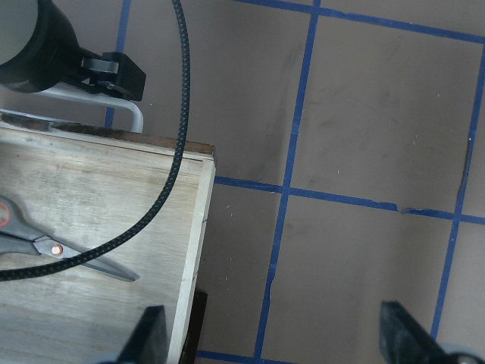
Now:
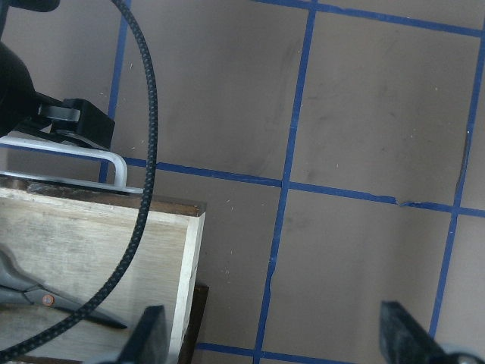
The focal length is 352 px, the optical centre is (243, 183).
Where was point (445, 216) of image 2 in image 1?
[446, 223]
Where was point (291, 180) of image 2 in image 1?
[291, 186]
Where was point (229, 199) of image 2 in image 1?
[228, 205]
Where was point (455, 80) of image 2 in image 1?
[458, 86]
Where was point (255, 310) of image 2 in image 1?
[254, 317]
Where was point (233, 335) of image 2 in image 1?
[231, 342]
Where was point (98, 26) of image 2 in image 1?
[97, 28]
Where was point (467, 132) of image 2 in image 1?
[469, 139]
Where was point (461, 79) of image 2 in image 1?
[463, 85]
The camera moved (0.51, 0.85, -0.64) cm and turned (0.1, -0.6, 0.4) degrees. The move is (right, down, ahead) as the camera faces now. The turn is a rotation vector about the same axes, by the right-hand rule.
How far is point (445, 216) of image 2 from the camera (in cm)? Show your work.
Match in image 1: (446, 223)
Lens distortion: small
With the camera's turn undone = (446, 223) rotated by (-0.1, 0.6, -0.4) degrees = (451, 222)
Disparity in x = 451 - 445 = 6 px, too small to triangulate
Depth ≈ 47.9 cm
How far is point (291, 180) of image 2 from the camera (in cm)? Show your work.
Match in image 1: (291, 186)
Lens distortion: small
With the camera's turn undone = (291, 186) rotated by (-0.1, 0.6, -0.4) degrees = (295, 186)
Disparity in y = 186 - 180 = 6 px, too small to triangulate
Depth ≈ 47.3 cm
